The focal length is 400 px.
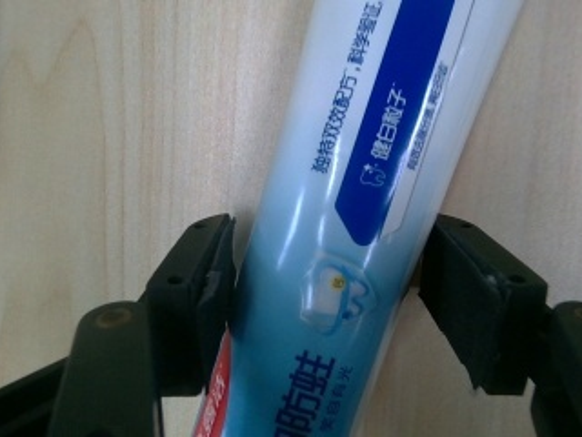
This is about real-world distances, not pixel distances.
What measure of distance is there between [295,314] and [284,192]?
0.077ft

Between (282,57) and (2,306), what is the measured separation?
4.54 inches

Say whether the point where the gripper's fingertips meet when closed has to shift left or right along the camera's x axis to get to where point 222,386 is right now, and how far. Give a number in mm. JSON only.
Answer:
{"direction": "left", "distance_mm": 24}

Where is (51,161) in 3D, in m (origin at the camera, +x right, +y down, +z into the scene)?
(-0.072, -0.017, 0.118)

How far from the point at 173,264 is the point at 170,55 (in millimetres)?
70

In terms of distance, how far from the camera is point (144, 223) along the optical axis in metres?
0.12

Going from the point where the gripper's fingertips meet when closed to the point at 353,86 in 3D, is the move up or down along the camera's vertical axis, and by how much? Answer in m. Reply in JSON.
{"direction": "up", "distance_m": 0.031}

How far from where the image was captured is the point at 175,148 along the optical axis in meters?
0.12

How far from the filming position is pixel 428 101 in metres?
0.07

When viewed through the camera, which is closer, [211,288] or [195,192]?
[211,288]

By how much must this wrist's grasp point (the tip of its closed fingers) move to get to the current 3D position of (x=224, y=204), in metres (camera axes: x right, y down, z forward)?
(-0.030, -0.010, 0.003)

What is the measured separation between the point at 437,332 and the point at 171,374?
3.02 inches

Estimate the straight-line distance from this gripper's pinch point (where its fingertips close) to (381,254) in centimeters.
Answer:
3.9

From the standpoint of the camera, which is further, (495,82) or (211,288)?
(495,82)

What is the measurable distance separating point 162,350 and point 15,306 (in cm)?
8.4

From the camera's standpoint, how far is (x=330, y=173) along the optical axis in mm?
74

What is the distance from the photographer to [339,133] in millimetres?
74

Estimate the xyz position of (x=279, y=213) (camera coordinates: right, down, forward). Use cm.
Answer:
(-0.2, -0.1, 7.7)

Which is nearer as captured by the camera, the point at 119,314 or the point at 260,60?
the point at 119,314

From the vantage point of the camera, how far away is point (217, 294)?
0.08 m

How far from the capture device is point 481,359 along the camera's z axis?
0.07 m

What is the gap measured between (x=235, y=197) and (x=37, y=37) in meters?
0.08

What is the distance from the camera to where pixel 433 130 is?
2.89 inches

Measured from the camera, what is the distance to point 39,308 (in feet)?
0.40

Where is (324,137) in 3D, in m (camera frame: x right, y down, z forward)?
(0.006, -0.015, 0.074)
